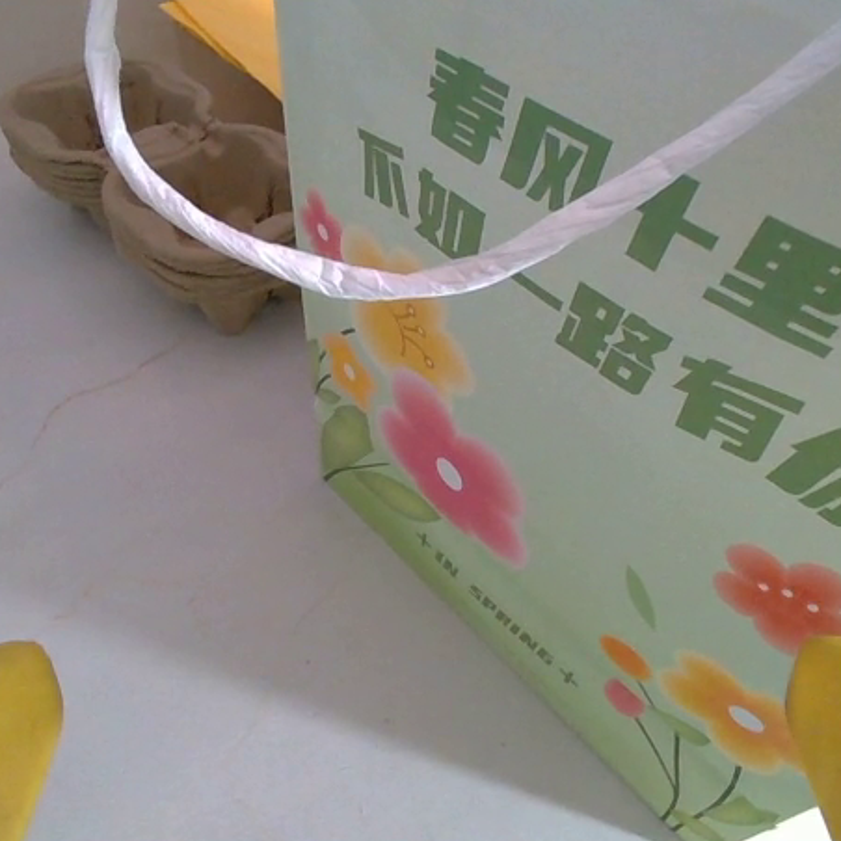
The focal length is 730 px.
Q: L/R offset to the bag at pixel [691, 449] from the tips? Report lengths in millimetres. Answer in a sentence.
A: Centering the tool tip on the bag at pixel [691, 449] calls for a sideways translation of 53 millimetres right.
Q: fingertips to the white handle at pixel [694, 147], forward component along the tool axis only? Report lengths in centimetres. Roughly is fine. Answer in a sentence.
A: Looking down the gripper's axis, the fingertips are behind the white handle at pixel [694, 147] by 2 centimetres.
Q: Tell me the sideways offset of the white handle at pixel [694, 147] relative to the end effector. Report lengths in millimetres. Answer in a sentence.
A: Seen from the wrist camera, the white handle at pixel [694, 147] is offset from the fingertips by 32 millimetres right.
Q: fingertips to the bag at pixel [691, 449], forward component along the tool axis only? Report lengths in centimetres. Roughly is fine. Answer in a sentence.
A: The approach depth from the fingertips to the bag at pixel [691, 449] is about 6 centimetres.
